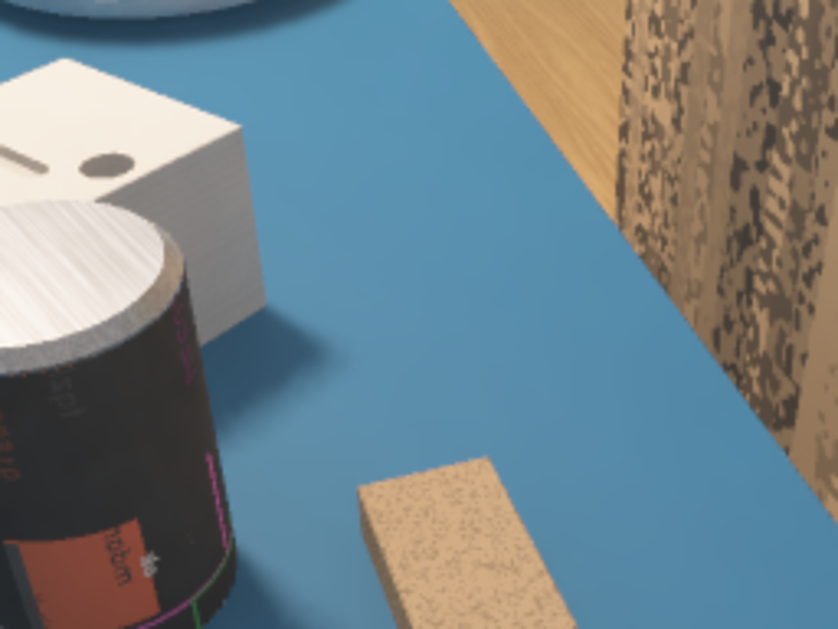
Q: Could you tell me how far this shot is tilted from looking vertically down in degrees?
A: approximately 56°
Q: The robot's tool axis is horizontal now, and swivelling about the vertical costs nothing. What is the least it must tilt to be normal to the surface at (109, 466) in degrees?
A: approximately 0°
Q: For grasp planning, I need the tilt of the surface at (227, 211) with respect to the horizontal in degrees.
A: approximately 90°
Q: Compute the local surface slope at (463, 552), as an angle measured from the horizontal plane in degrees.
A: approximately 0°
